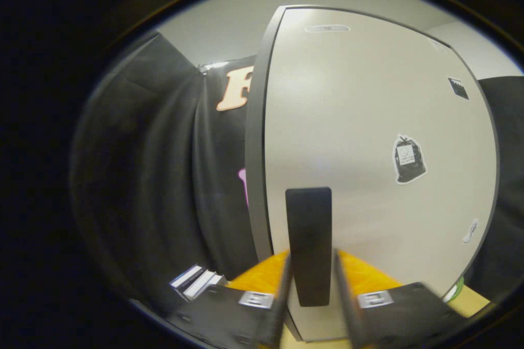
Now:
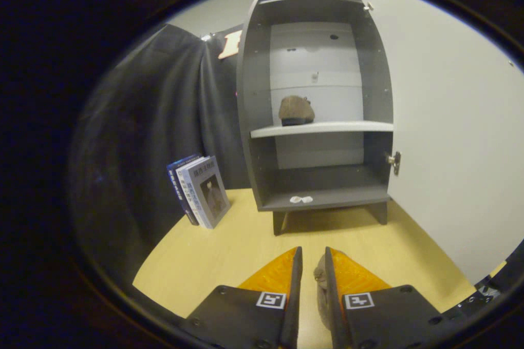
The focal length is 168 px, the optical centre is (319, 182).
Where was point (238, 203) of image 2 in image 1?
hidden
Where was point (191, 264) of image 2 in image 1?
out of view
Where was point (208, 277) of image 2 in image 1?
out of view
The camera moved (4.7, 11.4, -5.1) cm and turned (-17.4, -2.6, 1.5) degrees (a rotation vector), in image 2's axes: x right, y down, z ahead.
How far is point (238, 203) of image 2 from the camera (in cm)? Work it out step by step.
Same point in image 1: hidden, so can't triangulate
Estimated depth ≈ 42.3 cm
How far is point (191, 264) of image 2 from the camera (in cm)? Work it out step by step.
Same point in image 1: out of view, so can't triangulate
Estimated depth ≈ 21.0 cm
